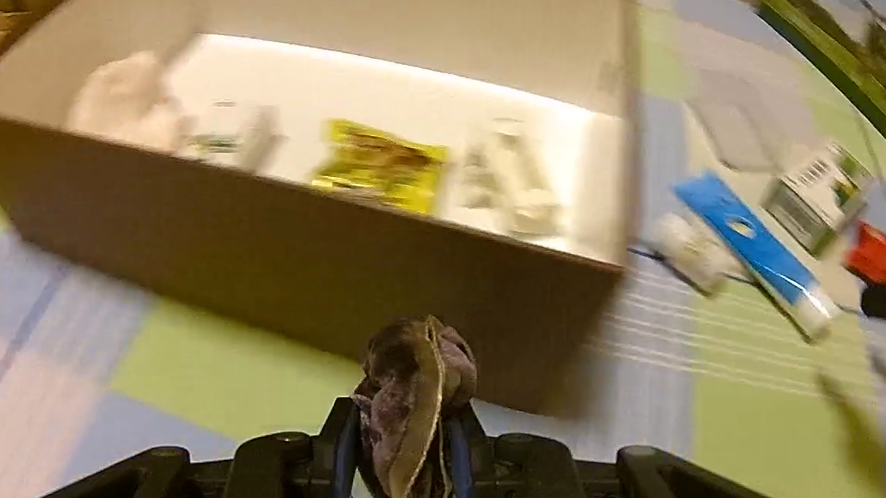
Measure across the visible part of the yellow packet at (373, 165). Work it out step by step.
Actual span ≈ 6.6 cm
Opposite edges: (330, 154), (440, 182)
Apparent span = √((440 - 330)² + (182 - 154)²) = 114 px
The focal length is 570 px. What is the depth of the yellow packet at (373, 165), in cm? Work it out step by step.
Distance from the camera = focal length · actual span / apparent span = 570 · 6.6 / 114 = 33.0 cm
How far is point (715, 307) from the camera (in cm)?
30.3
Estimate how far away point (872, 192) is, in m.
0.375
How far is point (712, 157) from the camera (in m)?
0.379
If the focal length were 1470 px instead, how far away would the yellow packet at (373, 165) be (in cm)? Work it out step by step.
Distance from the camera = focal length · actual span / apparent span = 1470 · 6.6 / 114 = 85.1 cm
